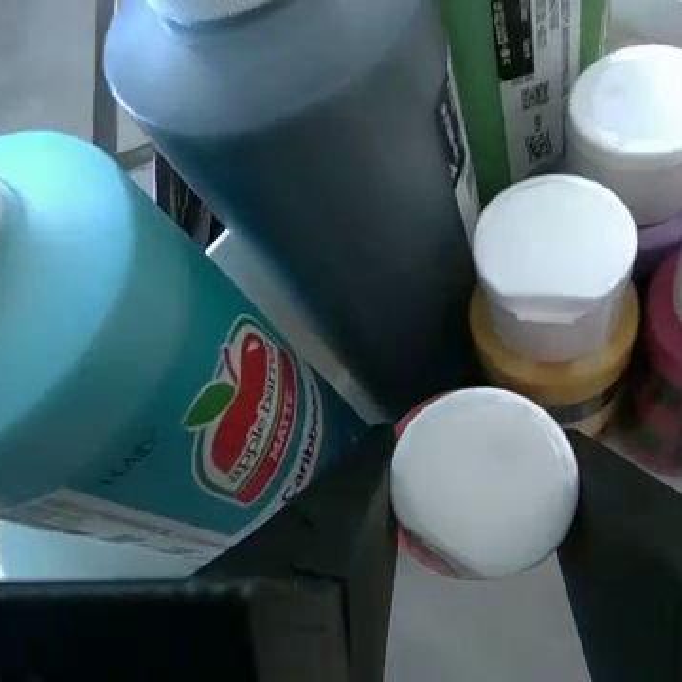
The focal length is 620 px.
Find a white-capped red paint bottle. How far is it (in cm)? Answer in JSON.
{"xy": [482, 480], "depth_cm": 8.6}
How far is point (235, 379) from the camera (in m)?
0.09
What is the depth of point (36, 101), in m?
1.74
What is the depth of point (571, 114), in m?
0.11
